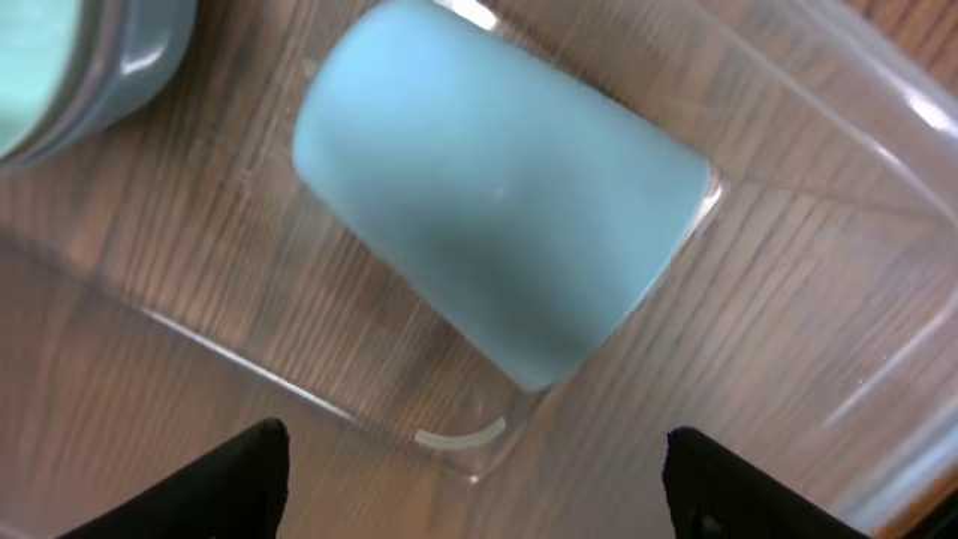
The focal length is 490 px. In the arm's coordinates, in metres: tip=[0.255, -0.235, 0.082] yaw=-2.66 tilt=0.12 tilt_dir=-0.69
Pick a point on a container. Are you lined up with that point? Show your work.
Container: at (783, 349)
Going straight down, the gripper lands at: (489, 279)
Offset right in the image: about 0.115 m
Offset up in the image: about -0.026 m
Image right, in the arm's axes = (cos(yaw), sin(yaw)) = (cos(-2.66), sin(-2.66)) = (-0.886, -0.463)
Image up, in the arm's axes = (-sin(yaw), cos(yaw)) = (0.463, -0.886)
Move = offset right * image right + offset up * image up = 0.115 * (-0.886, -0.463) + (-0.026) * (0.463, -0.886) = (-0.114, -0.030) m
Goal = tip + move = (0.255, -0.235) + (-0.114, -0.030) = (0.141, -0.265) m
Length of the move = sqrt((-0.114)^2 + (-0.030)^2) = 0.118 m
Lined up (within 0.02 m)? 0.118 >= 0.02, so no
